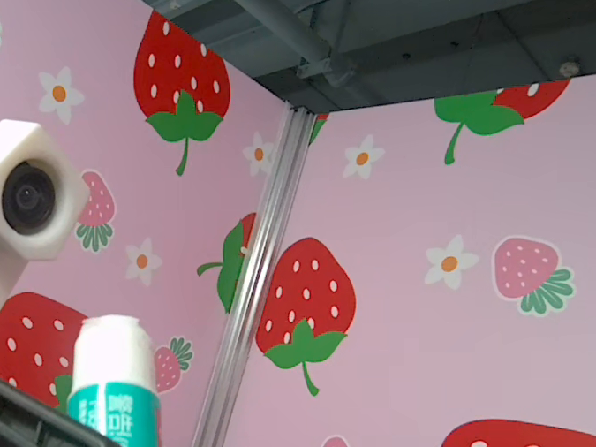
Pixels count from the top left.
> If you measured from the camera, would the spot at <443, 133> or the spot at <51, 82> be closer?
Should be the spot at <51, 82>.
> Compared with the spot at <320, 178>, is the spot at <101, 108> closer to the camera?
yes
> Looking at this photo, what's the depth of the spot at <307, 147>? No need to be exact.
About 96 cm.
